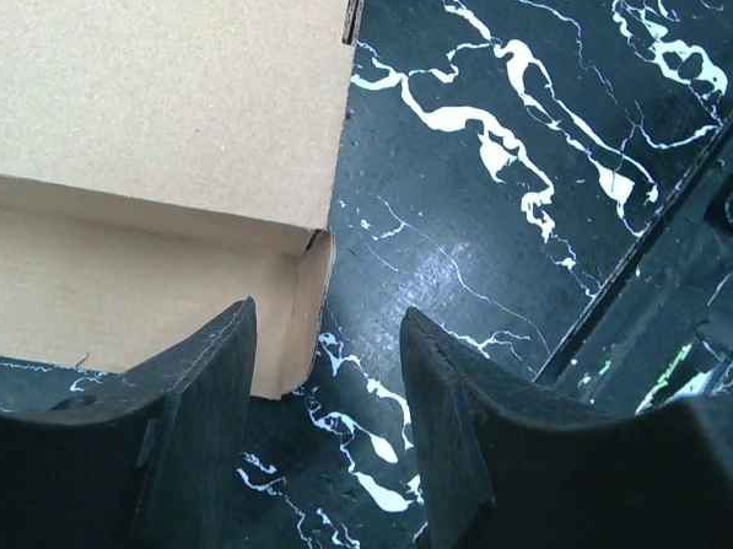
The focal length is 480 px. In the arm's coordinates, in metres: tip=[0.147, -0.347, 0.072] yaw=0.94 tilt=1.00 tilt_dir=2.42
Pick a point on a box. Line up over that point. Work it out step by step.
Box: at (147, 107)
Going straight down, the gripper lands at: (316, 318)
Offset right in the image ≈ -0.055 m
Offset up in the image ≈ 0.062 m
Image right, in the arm's axes = (cos(yaw), sin(yaw)) = (cos(0.94), sin(0.94)) = (0.590, 0.808)
Image up, in the arm's axes = (-sin(yaw), cos(yaw)) = (-0.808, 0.590)
Move = offset right · image right + offset up · image up = -0.055 · (0.590, 0.808) + 0.062 · (-0.808, 0.590) = (-0.083, -0.008) m
Goal = tip + move = (0.147, -0.347) + (-0.083, -0.008) = (0.064, -0.355) m
Distance to move = √((-0.083)² + (-0.008)²) = 0.083 m
Already lined up (within 0.02 m)? 0.083 ≥ 0.02, so no
